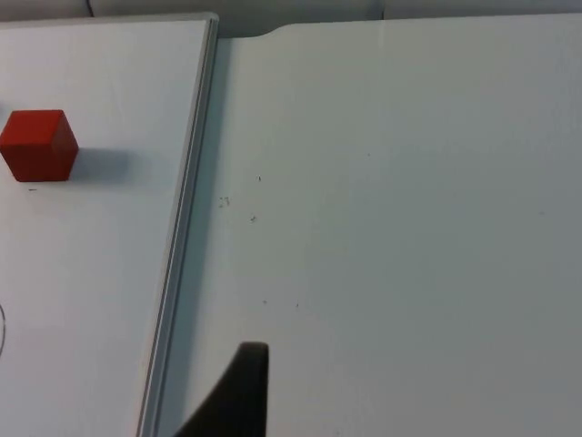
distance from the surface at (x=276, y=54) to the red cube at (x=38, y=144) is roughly 31.1 cm
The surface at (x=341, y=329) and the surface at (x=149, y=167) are 25.7 cm apart.
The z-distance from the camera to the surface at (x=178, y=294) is 46.2 cm.
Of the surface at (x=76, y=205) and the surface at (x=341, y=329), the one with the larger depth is the surface at (x=76, y=205).
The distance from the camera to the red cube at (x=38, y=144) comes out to 50.4 cm.
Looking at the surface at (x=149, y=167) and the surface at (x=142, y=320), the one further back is the surface at (x=149, y=167).
